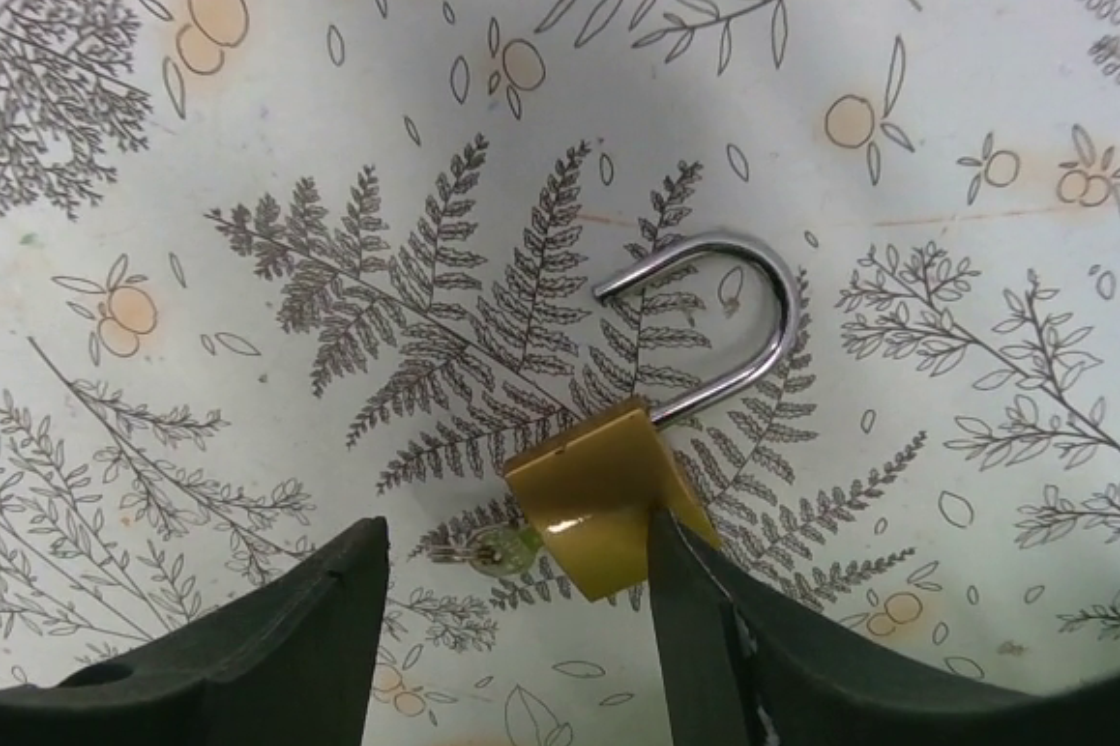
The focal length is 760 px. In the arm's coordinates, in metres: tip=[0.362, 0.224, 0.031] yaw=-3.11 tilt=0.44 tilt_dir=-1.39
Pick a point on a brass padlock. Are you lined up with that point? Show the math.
Brass padlock: pixel (590, 486)
Spot straight below the gripper: (519, 524)
Gap right in the picture: about 0.014 m
Gap up in the picture: about 0.010 m
Picture right, in the arm's axes = (cos(yaw), sin(yaw)) = (cos(-3.11), sin(-3.11)) = (-1.000, -0.032)
Picture up, in the arm's axes = (-sin(yaw), cos(yaw)) = (0.032, -1.000)
Move = gap right * picture right + gap up * picture up = 0.014 * (-1.000, -0.032) + 0.010 * (0.032, -1.000) = (-0.014, -0.010) m
Target = tip + move = (0.362, 0.224) + (-0.014, -0.010) = (0.348, 0.214) m
Distance to move = sqrt((-0.014)^2 + (-0.010)^2) = 0.017 m
Lined up (within 0.02 m)? 0.017 < 0.02, so yes
